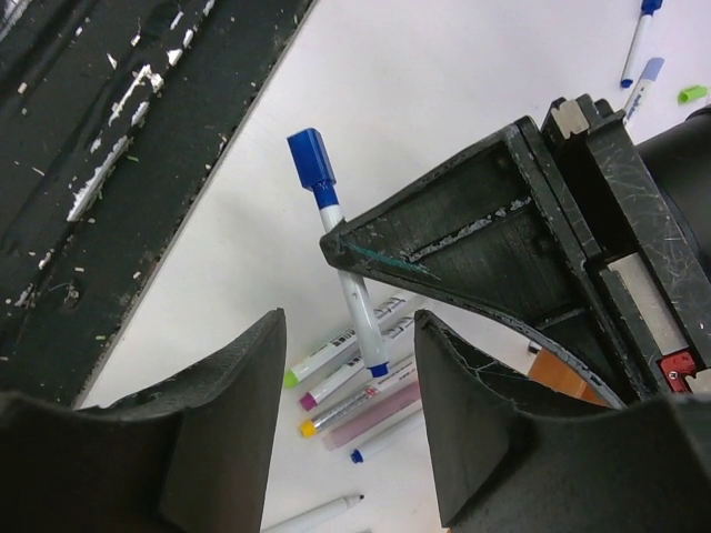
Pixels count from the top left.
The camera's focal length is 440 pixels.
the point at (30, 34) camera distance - 187 mm
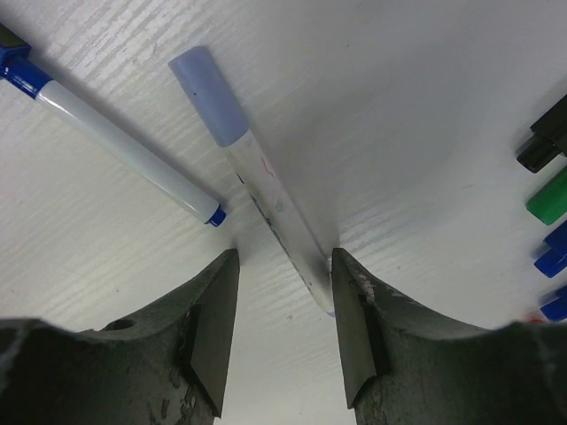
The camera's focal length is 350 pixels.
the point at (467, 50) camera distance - 111 mm
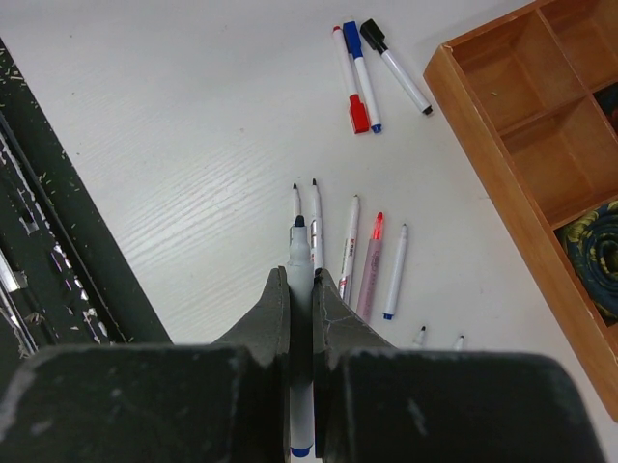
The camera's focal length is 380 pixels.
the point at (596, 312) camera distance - 278 mm
